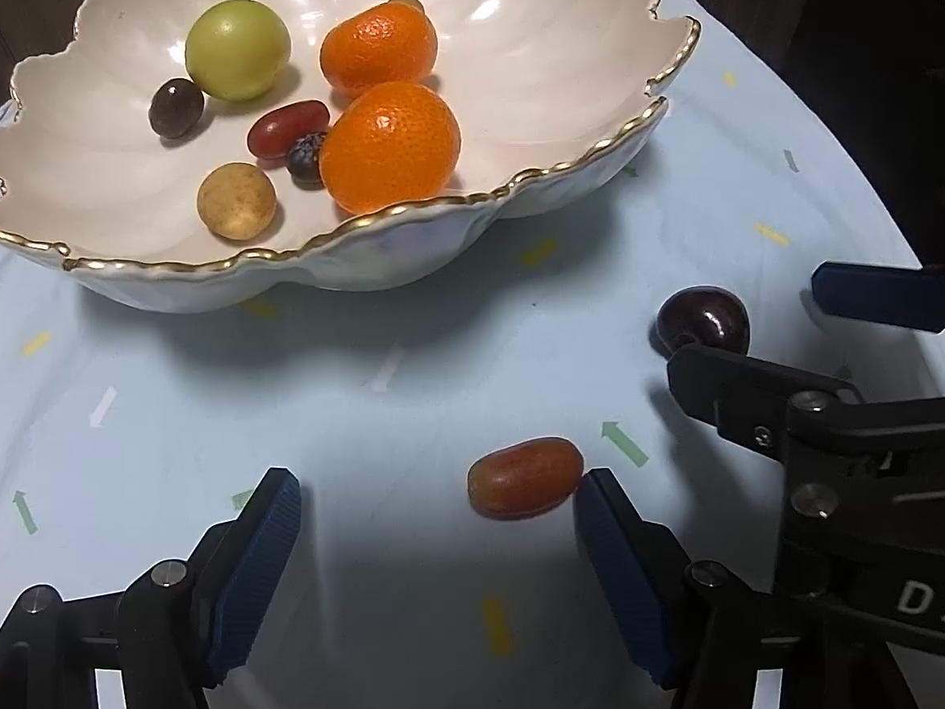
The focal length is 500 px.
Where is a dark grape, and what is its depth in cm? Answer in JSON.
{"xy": [176, 107], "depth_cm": 17.3}
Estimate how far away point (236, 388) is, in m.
0.141
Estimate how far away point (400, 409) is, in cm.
13.8
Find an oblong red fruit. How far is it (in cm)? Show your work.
Pixel: (525, 476)
Edges: (467, 498), (585, 462)
Size in the image = √((585 − 467)² + (498 − 462)²) = 123 px
Physical size ≈ 3.1 cm
Depth = focal length × physical size / size in the image = 500 × 3.1 / 123 = 12.6 cm
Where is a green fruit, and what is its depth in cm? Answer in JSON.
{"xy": [239, 51], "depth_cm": 16.8}
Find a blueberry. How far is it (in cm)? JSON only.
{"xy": [305, 157], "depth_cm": 16.2}
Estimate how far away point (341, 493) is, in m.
0.127
